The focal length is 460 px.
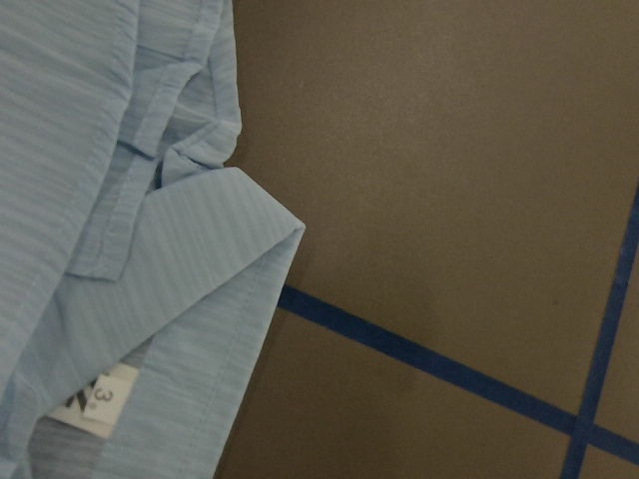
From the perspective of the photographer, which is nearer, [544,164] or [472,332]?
[472,332]

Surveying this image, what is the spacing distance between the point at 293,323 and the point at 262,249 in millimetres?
34

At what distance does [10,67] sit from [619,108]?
29.7 cm

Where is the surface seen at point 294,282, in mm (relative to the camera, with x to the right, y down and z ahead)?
(-11, 19, 193)

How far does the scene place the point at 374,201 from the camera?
0.208 metres

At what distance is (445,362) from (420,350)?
0.044 ft

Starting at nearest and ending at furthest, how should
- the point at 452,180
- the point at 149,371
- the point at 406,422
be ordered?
the point at 149,371 < the point at 406,422 < the point at 452,180

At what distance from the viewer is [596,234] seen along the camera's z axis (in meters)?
0.241

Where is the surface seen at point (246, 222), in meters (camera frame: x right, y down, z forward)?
(-0.030, -0.006, 0.184)

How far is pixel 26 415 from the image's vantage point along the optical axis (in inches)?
6.16

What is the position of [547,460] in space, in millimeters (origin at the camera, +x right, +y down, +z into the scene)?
(106, 104, 214)

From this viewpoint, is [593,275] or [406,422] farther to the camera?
[593,275]

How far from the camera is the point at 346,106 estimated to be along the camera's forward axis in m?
0.210

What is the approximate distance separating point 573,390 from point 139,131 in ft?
0.756

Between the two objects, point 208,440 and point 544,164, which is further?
point 544,164

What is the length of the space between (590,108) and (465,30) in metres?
0.084

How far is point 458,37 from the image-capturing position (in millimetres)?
232

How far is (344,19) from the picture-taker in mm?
216

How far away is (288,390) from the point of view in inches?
7.33

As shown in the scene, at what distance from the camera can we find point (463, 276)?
0.216 metres

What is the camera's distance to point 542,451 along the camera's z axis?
21.4cm

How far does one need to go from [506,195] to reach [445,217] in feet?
0.122

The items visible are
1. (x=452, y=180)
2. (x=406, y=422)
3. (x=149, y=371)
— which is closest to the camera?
(x=149, y=371)
